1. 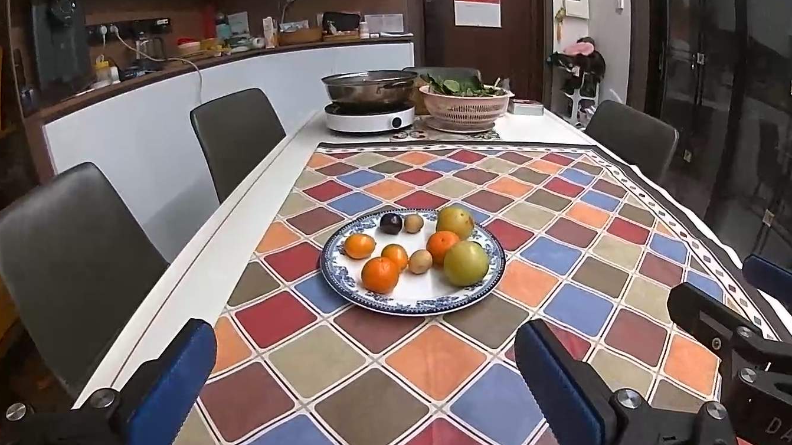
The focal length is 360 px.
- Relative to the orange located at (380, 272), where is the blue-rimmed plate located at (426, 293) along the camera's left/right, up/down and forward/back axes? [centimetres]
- 4.9 cm right, 2.4 cm down and 0.7 cm forward
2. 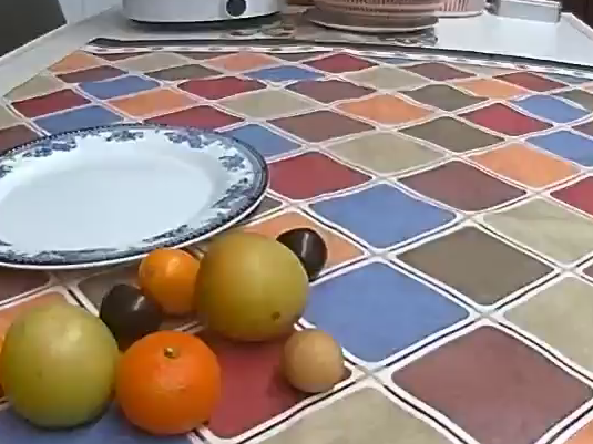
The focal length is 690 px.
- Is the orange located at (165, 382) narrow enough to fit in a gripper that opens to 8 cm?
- yes
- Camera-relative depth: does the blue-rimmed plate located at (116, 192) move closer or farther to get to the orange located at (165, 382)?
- closer
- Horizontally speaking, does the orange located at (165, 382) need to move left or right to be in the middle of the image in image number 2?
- right
